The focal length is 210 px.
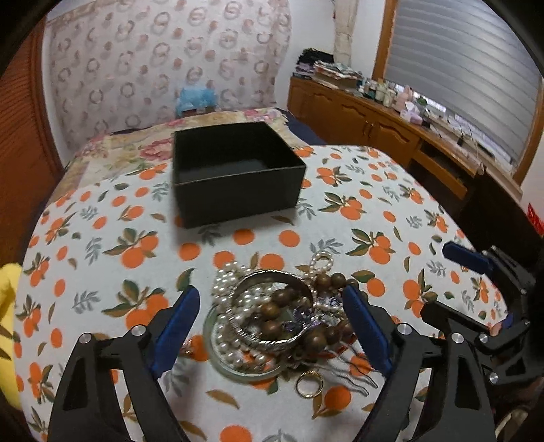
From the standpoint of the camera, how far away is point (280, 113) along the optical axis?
1.286 m

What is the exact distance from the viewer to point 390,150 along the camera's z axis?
114.9 cm

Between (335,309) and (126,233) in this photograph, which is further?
(126,233)

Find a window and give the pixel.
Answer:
(476, 65)

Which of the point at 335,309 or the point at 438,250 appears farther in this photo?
the point at 438,250

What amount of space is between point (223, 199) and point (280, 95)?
2.243m

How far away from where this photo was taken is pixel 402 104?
1.098 metres

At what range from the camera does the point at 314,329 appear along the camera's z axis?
12.4 centimetres

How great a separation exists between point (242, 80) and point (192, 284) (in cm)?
209.6

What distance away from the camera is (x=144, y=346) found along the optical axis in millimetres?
61

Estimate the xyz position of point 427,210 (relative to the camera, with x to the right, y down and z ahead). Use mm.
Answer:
(263, -35, 282)

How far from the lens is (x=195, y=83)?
148.9 centimetres

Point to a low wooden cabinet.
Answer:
(371, 122)

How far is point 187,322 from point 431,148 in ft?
4.840

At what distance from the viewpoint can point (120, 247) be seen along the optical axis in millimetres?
176

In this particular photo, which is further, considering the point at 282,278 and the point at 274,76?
the point at 274,76

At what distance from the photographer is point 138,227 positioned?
0.195 m

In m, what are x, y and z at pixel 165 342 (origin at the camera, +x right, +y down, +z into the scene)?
(-0.043, 0.044, 0.067)

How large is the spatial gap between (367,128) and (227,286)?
4.998ft
